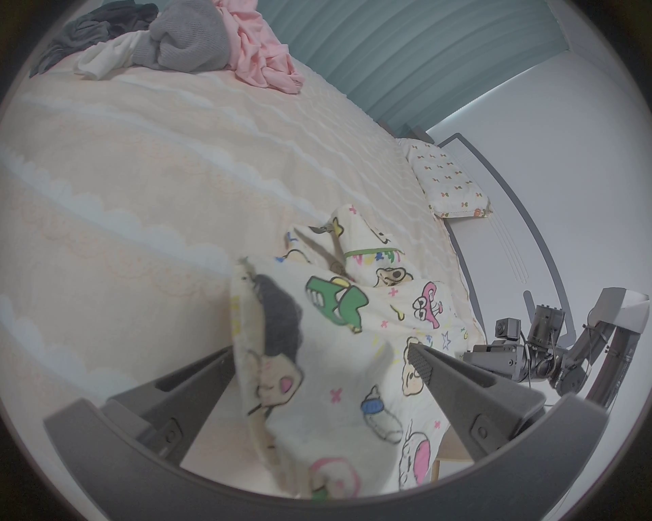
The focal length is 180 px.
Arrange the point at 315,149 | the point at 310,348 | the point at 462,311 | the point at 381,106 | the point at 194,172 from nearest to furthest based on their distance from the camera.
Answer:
1. the point at 310,348
2. the point at 194,172
3. the point at 315,149
4. the point at 462,311
5. the point at 381,106

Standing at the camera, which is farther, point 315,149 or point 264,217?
point 315,149

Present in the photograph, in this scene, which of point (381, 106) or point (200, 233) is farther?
point (381, 106)

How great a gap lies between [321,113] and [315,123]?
9.1 cm

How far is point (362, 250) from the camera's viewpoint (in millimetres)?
126

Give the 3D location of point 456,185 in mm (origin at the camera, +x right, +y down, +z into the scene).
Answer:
(703, -401, 760)

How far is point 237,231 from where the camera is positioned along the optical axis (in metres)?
0.11

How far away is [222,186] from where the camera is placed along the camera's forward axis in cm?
11.1

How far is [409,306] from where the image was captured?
5.31 inches

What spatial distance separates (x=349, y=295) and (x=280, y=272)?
0.150ft

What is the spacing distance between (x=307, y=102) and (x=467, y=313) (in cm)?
80.7

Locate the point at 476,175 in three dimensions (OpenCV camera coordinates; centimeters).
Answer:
(93.8, -52.7, 80.5)

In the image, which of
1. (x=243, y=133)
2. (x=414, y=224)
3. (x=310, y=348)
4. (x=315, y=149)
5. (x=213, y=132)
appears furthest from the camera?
(x=414, y=224)

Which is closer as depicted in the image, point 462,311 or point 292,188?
point 292,188

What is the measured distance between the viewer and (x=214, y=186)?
107 mm

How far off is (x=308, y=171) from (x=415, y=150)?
1.06 meters

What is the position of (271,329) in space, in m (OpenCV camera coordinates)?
(-0.022, 0.029, 0.069)

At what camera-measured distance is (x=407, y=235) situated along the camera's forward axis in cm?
31.8

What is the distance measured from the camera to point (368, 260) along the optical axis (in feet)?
0.42

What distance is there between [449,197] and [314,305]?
94.2 centimetres

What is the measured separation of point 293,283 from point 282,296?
12 millimetres

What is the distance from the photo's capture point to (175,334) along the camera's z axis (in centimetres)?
6.5

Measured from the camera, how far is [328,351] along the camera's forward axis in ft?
0.25
